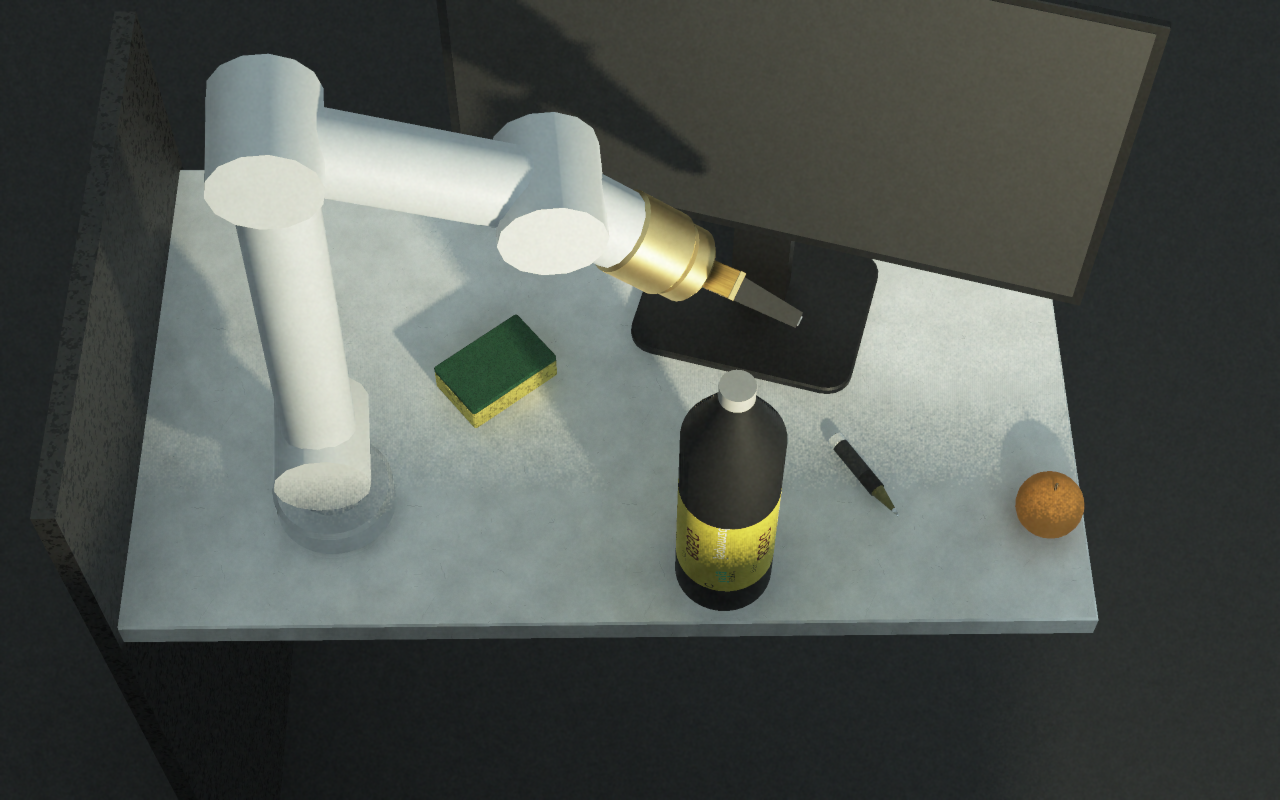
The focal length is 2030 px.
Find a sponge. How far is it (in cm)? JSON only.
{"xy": [495, 371], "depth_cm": 192.9}
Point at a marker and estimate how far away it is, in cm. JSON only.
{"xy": [860, 470], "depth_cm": 189.3}
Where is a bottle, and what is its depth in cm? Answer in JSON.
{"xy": [729, 495], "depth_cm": 165.1}
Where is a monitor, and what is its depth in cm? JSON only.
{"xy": [829, 144], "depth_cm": 176.8}
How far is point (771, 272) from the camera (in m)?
1.966
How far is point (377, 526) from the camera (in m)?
1.853
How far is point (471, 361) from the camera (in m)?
1.935
